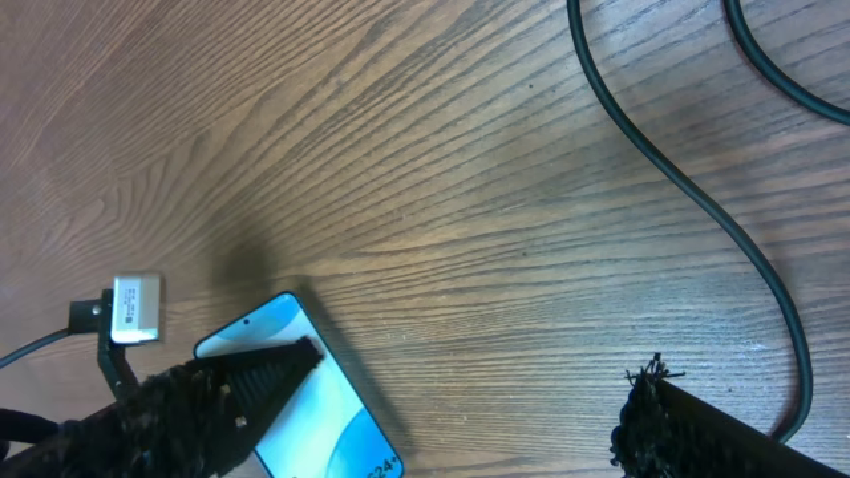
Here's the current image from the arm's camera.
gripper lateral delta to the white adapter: 16.4 centimeters to the left
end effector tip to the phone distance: 22.5 centimeters
